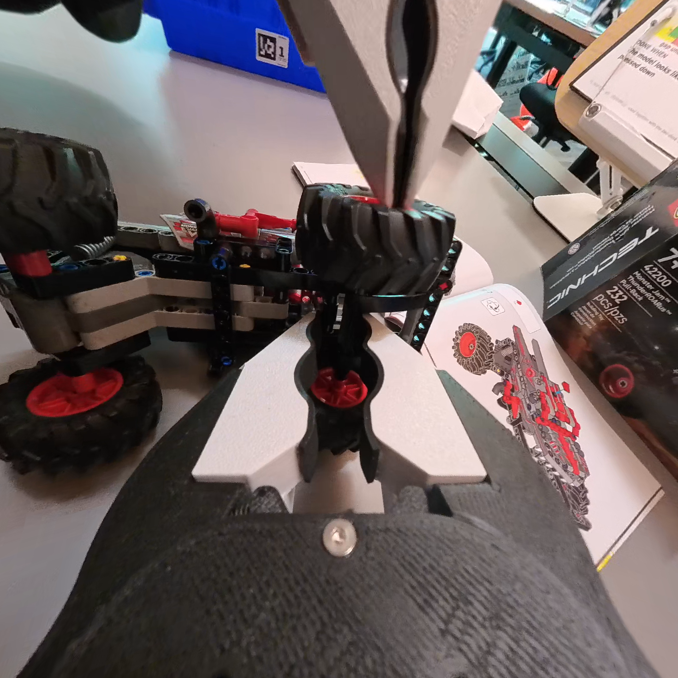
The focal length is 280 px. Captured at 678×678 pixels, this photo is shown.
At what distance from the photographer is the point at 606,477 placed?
19.4 centimetres

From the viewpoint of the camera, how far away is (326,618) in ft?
0.13

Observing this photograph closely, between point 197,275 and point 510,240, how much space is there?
337 mm

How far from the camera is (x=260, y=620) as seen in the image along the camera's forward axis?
0.04 m

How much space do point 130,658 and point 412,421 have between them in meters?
0.06

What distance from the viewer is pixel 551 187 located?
426 millimetres

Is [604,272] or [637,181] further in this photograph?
[637,181]

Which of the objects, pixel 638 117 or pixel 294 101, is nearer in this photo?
pixel 638 117

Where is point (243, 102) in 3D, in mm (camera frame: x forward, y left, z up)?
(340, 115, 283)

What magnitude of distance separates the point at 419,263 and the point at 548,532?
7.2 cm

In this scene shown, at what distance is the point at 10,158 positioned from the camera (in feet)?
0.22

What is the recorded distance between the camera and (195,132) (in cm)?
28.6

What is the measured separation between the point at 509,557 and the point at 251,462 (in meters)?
0.05

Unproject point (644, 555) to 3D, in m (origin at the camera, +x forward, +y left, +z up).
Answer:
(0.172, -0.185, -0.131)

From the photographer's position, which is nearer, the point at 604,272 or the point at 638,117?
the point at 604,272

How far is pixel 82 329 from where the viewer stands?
0.10 m

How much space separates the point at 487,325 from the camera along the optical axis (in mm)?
221
